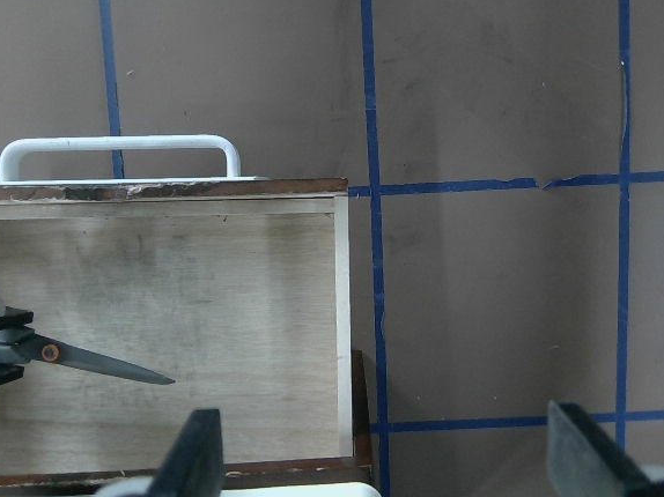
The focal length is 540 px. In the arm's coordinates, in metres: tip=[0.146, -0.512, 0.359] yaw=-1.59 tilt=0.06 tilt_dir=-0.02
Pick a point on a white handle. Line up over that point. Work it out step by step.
White handle: at (8, 170)
Spot straight below the gripper: (357, 265)
Gap right in the picture ≈ -0.241 m
Gap up in the picture ≈ 0.090 m
Picture right, in the arm's axes = (cos(yaw), sin(yaw)) = (cos(-1.59), sin(-1.59)) = (-0.019, -1.000)
Picture up, in the arm's axes = (-sin(yaw), cos(yaw)) = (1.000, -0.019)
Move = gap right · picture right + gap up · picture up = -0.241 · (-0.019, -1.000) + 0.090 · (1.000, -0.019) = (0.095, 0.239) m
Goal = tip + move = (0.146, -0.512) + (0.095, 0.239) = (0.241, -0.273) m
Distance to move = √(0.095² + 0.239²) = 0.257 m
Lined up to begin with (within 0.02 m)? 0.257 ≥ 0.02, so no
